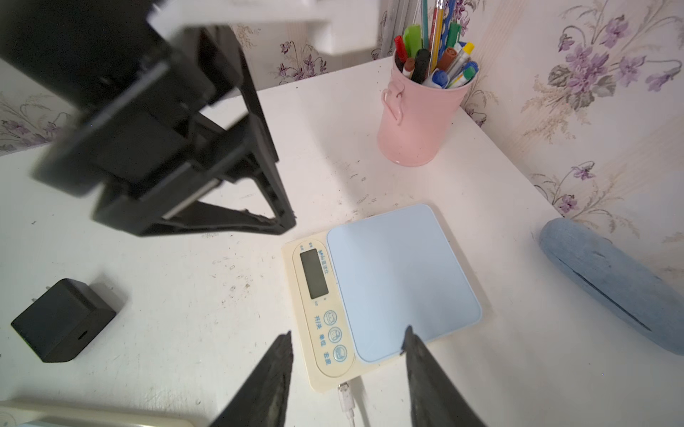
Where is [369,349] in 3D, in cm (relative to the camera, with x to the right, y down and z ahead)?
(2.2, 11.1, 20.7)

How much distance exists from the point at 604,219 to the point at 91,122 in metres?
0.471

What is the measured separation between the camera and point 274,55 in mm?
442

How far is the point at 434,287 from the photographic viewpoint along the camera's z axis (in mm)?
234

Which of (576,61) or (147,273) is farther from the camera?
(576,61)

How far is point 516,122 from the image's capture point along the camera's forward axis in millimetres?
365

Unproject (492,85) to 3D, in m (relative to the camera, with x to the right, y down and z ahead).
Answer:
(0.235, -0.187, 0.380)

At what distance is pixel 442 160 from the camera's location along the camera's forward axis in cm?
35.5

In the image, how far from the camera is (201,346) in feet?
0.756

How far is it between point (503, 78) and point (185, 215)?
44.6 cm

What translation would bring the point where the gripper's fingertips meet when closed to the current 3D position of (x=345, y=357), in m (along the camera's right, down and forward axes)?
(0.001, 0.070, 0.119)

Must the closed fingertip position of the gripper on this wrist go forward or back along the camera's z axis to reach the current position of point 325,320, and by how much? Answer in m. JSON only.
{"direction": "forward", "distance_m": 0.132}

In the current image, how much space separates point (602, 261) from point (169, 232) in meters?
0.384

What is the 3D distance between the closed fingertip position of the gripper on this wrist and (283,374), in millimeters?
25

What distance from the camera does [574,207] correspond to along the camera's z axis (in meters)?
0.329

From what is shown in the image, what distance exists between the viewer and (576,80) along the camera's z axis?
0.952ft

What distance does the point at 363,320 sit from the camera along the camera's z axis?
219mm

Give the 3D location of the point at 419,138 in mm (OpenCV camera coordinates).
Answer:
(95, -86, 302)

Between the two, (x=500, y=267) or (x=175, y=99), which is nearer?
(x=175, y=99)

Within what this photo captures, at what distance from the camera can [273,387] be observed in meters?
0.075

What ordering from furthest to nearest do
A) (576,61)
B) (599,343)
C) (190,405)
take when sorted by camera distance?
(576,61), (599,343), (190,405)

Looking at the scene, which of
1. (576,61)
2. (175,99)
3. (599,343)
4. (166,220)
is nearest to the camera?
(175,99)

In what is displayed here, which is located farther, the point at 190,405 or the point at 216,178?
the point at 190,405

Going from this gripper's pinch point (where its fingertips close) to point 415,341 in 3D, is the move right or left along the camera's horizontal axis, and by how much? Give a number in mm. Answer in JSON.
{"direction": "right", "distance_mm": 25}

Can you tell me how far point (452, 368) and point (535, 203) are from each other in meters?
0.239

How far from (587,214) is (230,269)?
1.500 feet

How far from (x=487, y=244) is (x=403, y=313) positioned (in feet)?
0.496
